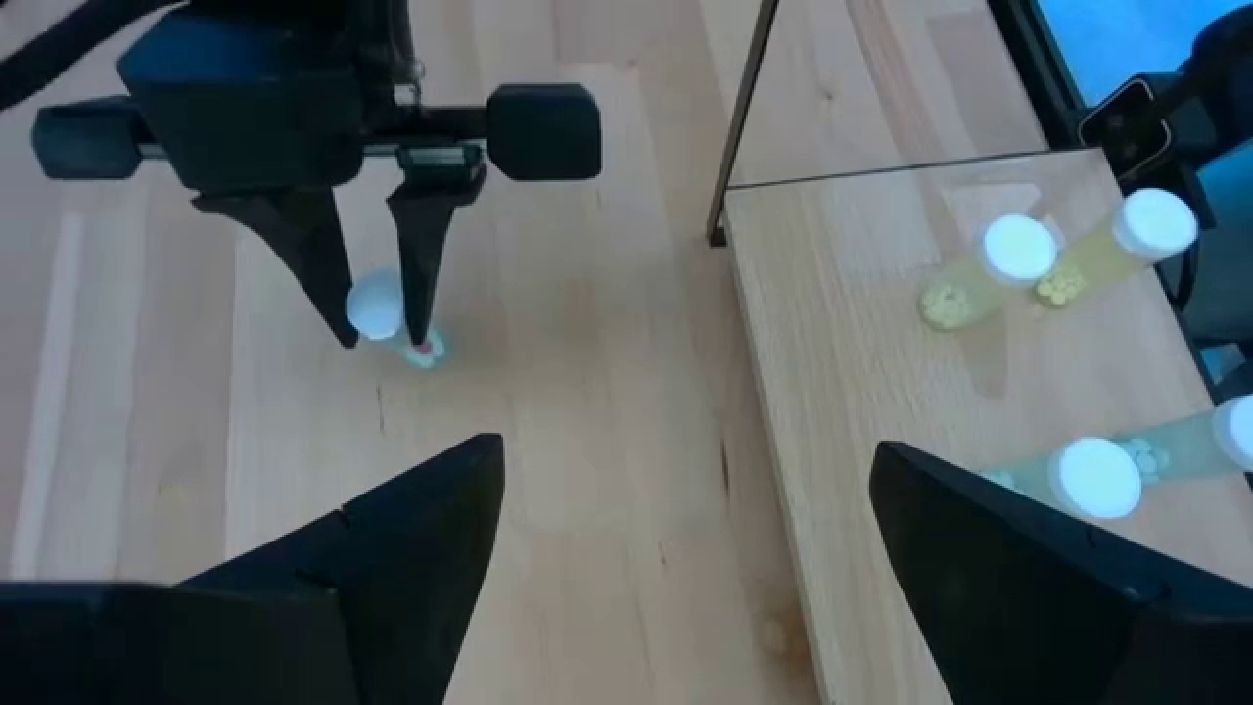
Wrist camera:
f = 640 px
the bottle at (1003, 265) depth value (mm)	229
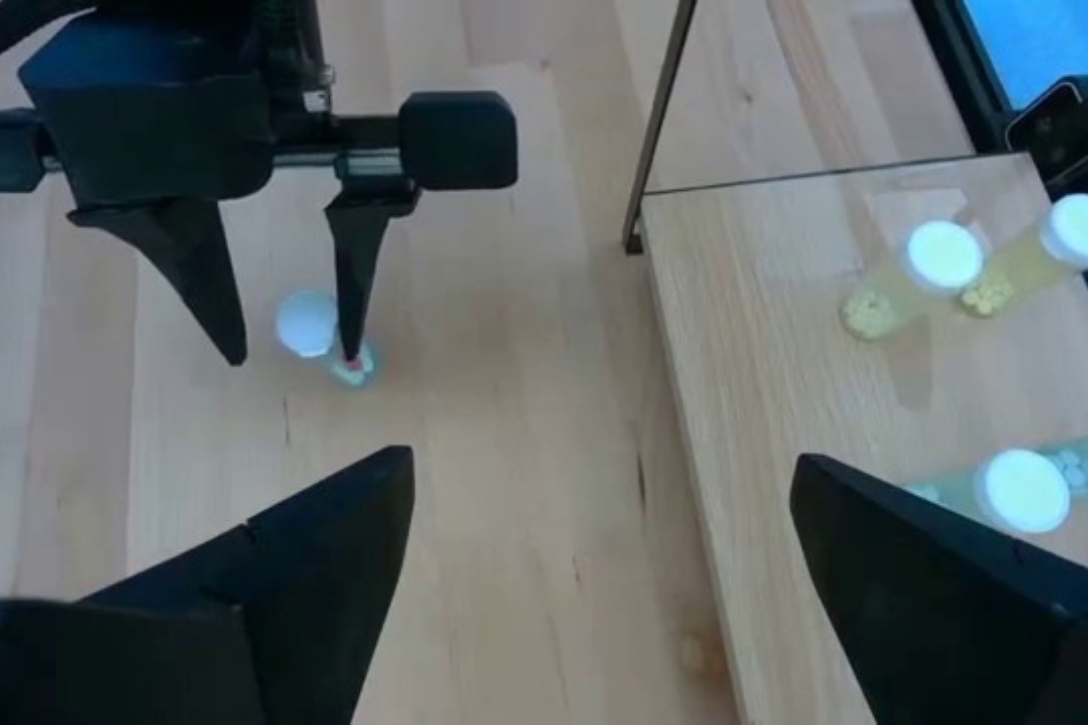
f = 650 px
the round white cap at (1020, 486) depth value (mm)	206
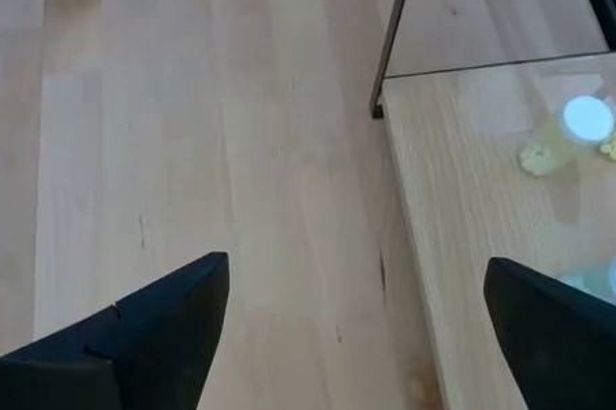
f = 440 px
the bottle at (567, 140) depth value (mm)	235
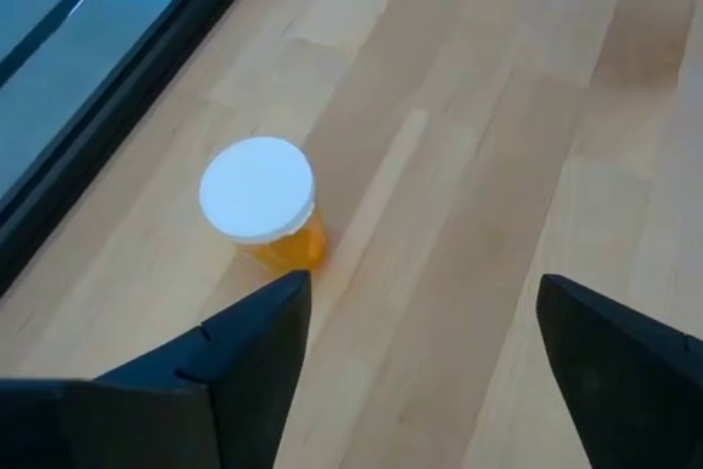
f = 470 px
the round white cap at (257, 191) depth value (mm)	184
